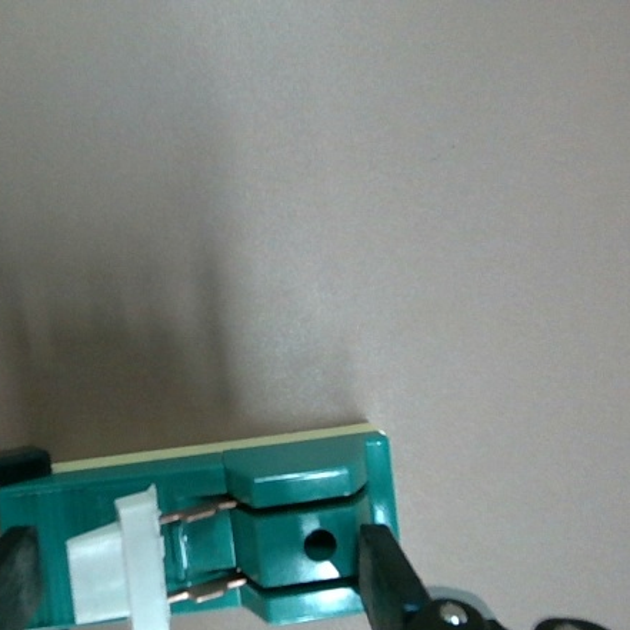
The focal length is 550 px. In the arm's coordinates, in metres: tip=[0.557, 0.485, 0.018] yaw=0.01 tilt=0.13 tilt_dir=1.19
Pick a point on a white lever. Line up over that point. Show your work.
White lever: pixel (123, 573)
Where the gripper would land: (197, 546)
Gap right in the image ≈ -0.020 m
Gap up in the image ≈ -0.001 m
Image right, in the arm's axes = (cos(yaw), sin(yaw)) = (cos(0.01), sin(0.01)) = (1.000, 0.010)
Image up, in the arm's axes = (-sin(yaw), cos(yaw)) = (-0.010, 1.000)
Move = gap right * image right + gap up * image up = -0.020 * (1.000, 0.010) + (-0.001) * (-0.010, 1.000) = (-0.020, -0.001) m
New position = tip + move = (0.557, 0.485) + (-0.020, -0.001) = (0.537, 0.484) m
Distance to move = sqrt((-0.020)^2 + (-0.001)^2) = 0.02002 m
Lined up before the move (within 0.02 m)? 0.02002 >= 0.02, so no
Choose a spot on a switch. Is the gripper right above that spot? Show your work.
Switch: pixel (309, 536)
Where the gripper would land: (197, 546)
Gap right in the image ≈ 0.031 m
Gap up in the image ≈ 0.007 m
Image right, in the arm's axes = (cos(yaw), sin(yaw)) = (cos(0.01), sin(0.01)) = (1.000, 0.010)
Image up, in the arm's axes = (-sin(yaw), cos(yaw)) = (-0.010, 1.000)
Move = gap right * image right + gap up * image up = 0.031 * (1.000, 0.010) + 0.007 * (-0.010, 1.000) = (0.031, 0.007) m
New position = tip + move = (0.557, 0.485) + (0.031, 0.007) = (0.588, 0.492) m
Distance to move = sqrt(0.031^2 + 0.007^2) = 0.032 m
Lined up (within 0.02 m)? 0.032 >= 0.02, so no
